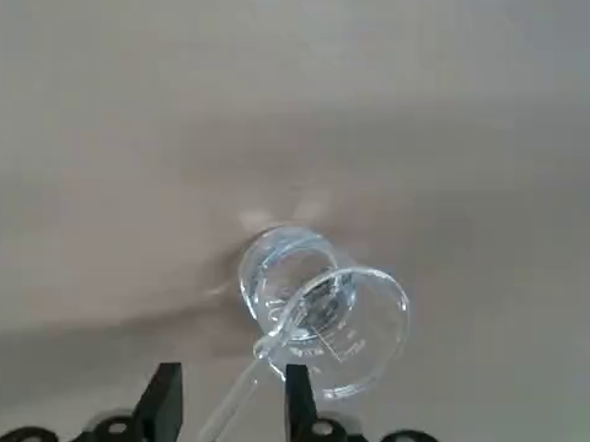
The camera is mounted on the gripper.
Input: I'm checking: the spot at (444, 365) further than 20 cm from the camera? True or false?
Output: true
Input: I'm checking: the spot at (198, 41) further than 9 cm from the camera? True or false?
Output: true
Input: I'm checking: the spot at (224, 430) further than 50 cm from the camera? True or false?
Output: false
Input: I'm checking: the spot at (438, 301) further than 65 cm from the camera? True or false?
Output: false
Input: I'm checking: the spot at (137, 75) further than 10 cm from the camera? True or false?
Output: true
